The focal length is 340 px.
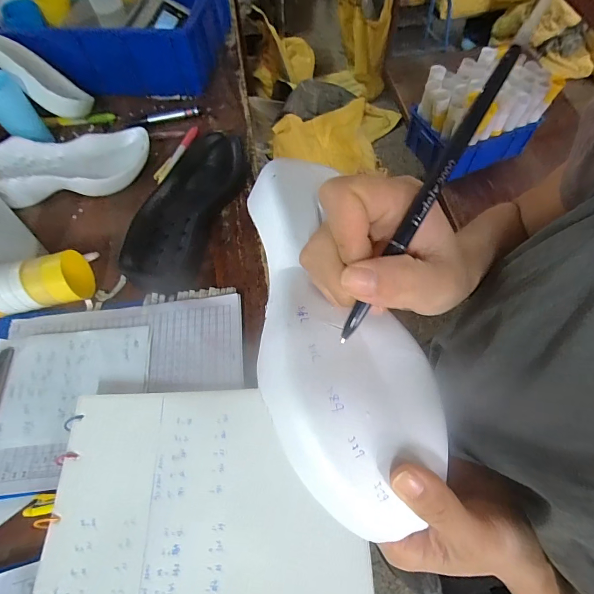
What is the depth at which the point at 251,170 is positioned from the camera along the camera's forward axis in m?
0.567

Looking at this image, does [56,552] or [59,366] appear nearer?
[56,552]

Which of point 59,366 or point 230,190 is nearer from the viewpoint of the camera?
point 59,366

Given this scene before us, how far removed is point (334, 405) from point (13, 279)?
45.4 cm

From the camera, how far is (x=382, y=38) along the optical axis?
5.725 feet

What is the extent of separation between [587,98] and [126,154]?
2.427m

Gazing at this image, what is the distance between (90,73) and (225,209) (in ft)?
1.242

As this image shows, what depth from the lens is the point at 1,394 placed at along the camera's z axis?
38.6 centimetres

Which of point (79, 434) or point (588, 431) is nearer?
point (588, 431)

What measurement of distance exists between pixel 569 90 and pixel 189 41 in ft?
7.159

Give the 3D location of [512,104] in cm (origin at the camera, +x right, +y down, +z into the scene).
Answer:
(80.1, -69.9, 131.0)

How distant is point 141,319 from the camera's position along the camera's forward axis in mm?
432

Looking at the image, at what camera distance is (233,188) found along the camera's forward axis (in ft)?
1.790

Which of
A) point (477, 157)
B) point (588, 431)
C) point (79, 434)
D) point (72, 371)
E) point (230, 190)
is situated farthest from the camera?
point (477, 157)

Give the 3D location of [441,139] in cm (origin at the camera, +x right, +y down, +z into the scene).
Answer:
(60.4, -64.2, 146.8)

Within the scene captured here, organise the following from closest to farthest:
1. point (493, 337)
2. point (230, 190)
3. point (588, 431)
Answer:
point (588, 431) → point (493, 337) → point (230, 190)

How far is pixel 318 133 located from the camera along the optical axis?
1245 mm

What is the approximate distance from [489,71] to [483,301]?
5.280 feet

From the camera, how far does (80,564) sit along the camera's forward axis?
0.275 metres

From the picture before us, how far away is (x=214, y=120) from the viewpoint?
0.642 m

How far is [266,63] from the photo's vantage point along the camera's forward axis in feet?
5.572

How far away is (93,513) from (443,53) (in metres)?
2.483

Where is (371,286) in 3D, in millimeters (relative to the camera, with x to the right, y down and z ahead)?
(33, -4, 149)
